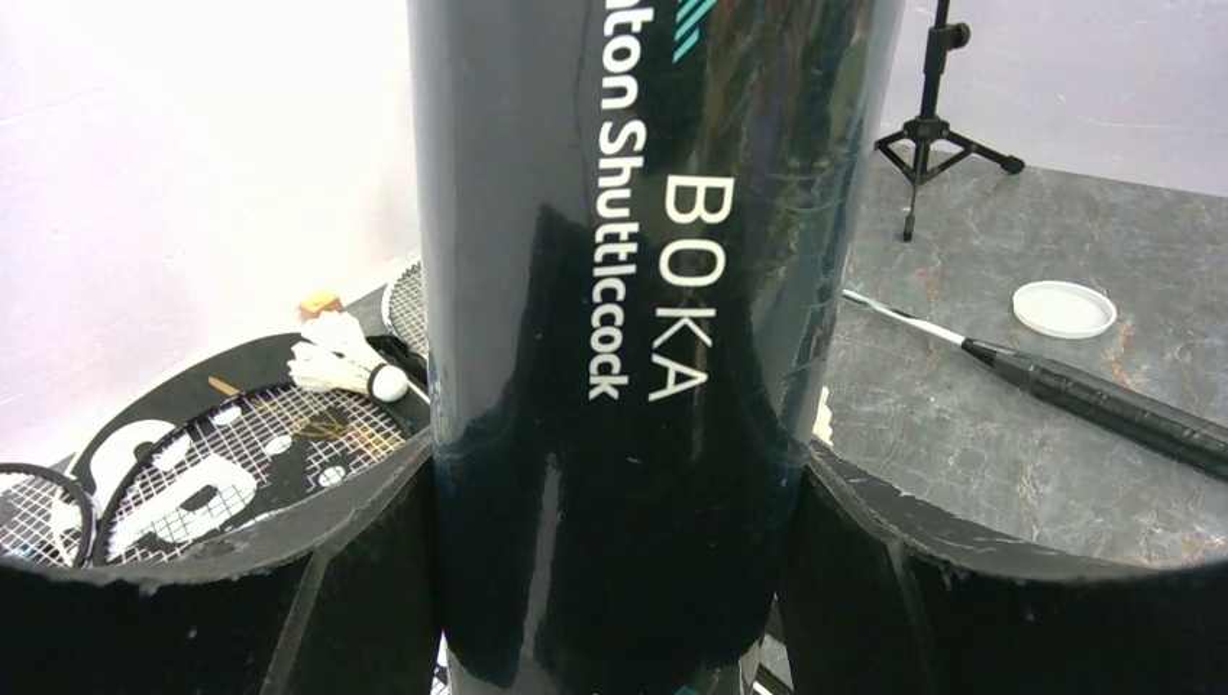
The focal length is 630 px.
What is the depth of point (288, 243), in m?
0.606
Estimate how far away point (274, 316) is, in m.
0.620
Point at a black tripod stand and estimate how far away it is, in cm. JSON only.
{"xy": [927, 129], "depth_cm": 61.0}
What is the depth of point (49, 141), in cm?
46.2
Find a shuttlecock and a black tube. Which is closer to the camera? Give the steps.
Shuttlecock: pixel (339, 362), depth ≈ 46.8 cm
Black tube: pixel (633, 296), depth ≈ 7.4 cm
Compare the depths: 7.4 < 46.8
Closer: black tube
